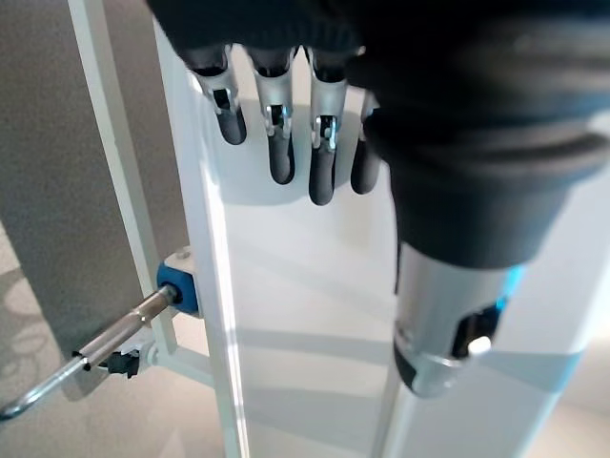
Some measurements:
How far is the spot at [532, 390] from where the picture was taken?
150 mm
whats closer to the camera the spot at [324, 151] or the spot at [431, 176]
the spot at [431, 176]
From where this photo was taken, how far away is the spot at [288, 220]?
180 mm
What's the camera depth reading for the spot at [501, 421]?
163 mm
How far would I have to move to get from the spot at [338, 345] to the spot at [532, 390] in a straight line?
105 mm
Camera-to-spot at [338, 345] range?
200 mm
